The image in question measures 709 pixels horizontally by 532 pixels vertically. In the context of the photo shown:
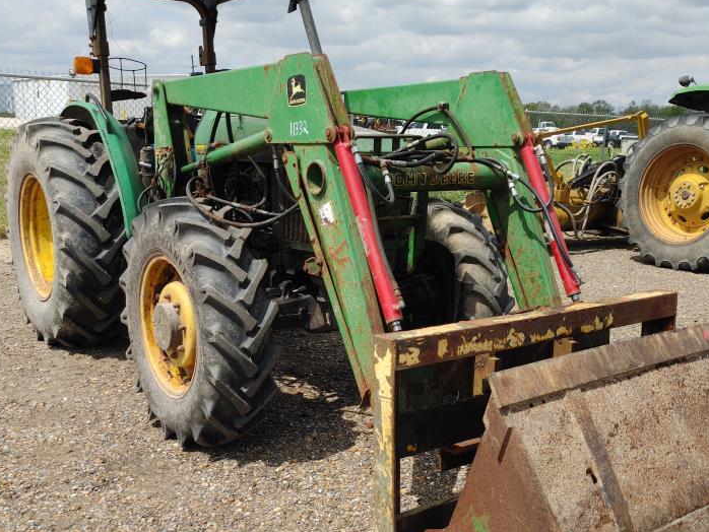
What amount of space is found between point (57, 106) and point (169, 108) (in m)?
13.9

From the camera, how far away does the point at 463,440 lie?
2.91m

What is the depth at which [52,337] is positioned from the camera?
5.25 metres

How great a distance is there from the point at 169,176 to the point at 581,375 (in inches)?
114

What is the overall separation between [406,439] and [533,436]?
0.58 m

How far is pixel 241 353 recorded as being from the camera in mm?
3344

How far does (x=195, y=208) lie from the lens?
12.5 feet

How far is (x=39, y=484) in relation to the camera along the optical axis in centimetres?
345

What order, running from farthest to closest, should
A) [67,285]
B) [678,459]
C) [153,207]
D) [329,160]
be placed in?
[67,285]
[153,207]
[329,160]
[678,459]

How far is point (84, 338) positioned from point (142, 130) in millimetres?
1440

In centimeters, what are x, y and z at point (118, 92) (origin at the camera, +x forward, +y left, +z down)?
(556, 159, -117)

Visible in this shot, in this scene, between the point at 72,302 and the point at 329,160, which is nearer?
the point at 329,160

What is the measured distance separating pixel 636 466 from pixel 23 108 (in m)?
17.1

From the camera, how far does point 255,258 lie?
13.4 ft

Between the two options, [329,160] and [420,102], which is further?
[420,102]

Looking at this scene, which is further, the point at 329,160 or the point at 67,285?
the point at 67,285

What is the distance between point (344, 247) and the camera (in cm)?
309

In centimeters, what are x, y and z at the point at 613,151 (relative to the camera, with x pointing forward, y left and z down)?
(1411, -467, -206)

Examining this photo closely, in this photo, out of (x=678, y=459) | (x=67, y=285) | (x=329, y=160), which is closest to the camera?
(x=678, y=459)

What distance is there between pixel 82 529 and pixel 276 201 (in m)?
1.84

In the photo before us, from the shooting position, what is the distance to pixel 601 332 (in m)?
3.20

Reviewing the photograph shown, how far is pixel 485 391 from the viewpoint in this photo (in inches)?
110

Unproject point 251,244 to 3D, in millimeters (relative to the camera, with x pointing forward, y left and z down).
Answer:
(4113, 525, -109)
